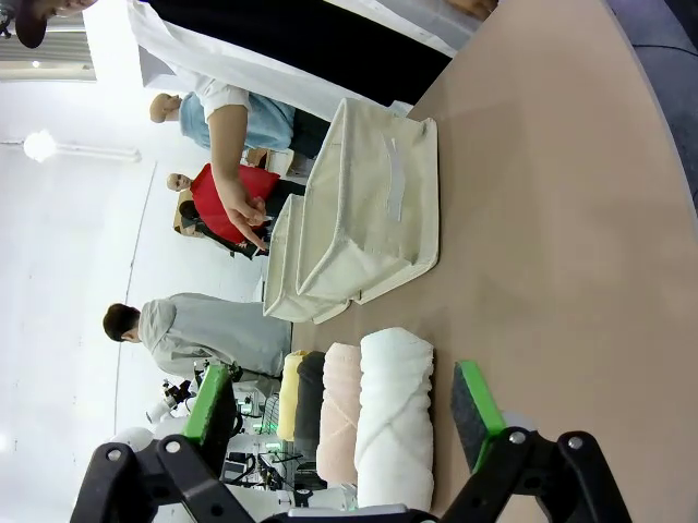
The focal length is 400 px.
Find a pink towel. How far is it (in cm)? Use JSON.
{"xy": [343, 360], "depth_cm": 59.1}
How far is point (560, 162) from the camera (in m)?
0.30
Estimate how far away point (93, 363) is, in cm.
372.5
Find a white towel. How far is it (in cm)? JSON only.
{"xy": [394, 458], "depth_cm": 37.7}
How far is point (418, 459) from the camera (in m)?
0.38
